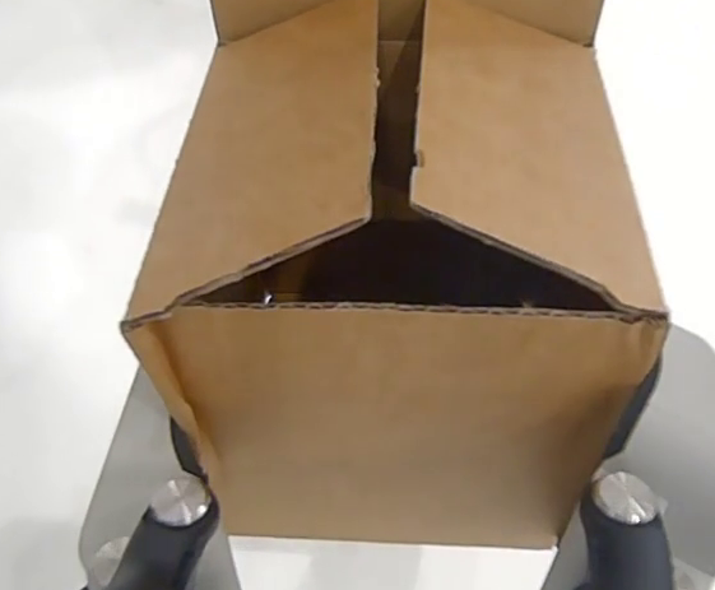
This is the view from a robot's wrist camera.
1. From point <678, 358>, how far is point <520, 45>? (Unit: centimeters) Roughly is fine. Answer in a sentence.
The Euclidean distance from point <678, 358> to point <520, 45> measures 6 cm.
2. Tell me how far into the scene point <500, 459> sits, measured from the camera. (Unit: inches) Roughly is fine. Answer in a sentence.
Relative to the camera, point <500, 459> sits at a depth of 4 in.
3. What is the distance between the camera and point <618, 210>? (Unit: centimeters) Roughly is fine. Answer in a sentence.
The estimated depth of point <618, 210> from the camera is 9 cm.
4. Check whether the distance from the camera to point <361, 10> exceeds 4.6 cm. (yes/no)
Yes
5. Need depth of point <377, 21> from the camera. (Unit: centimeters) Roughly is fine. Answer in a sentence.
In this image, the depth of point <377, 21> is roughly 11 cm.
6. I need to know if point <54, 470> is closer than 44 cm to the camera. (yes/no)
Yes
